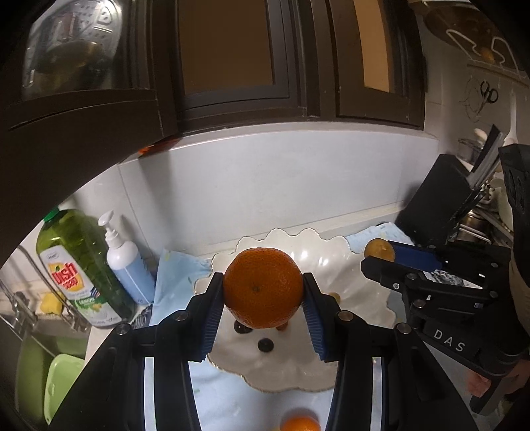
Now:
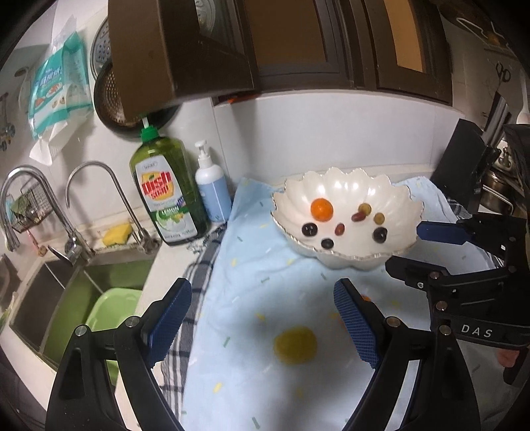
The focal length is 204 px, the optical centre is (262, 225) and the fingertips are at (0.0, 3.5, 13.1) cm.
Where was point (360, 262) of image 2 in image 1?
[308, 382]
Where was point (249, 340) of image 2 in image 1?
out of view
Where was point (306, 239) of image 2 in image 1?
[239, 338]
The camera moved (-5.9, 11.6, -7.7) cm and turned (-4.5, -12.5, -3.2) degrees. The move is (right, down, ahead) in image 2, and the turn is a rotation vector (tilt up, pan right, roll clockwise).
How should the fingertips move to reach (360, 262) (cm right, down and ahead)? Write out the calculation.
In image 1: (308, 382)
Lens distortion: too large to triangulate
Estimated depth ≈ 24.3 cm
Right of the camera ≈ 12.9 cm
Down from the camera ≈ 4.9 cm
Offset = (right, down, depth) − fingertips = (12.9, 4.9, 24.3) − (0.0, 3.5, 13.1) = (12.9, 1.4, 11.2) cm
Would the fingertips close on that exact spot? no
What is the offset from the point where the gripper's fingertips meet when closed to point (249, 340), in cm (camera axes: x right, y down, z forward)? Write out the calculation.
In image 1: out of view, so can't triangulate
Estimated depth ≈ 22.9 cm
Right of the camera ≈ -1.6 cm
Down from the camera ≈ 14.6 cm
Offset = (right, down, depth) − fingertips = (-1.6, 14.6, 22.9) − (0.0, 3.5, 13.1) = (-1.6, 11.1, 9.8) cm
Would the fingertips close on that exact spot? no
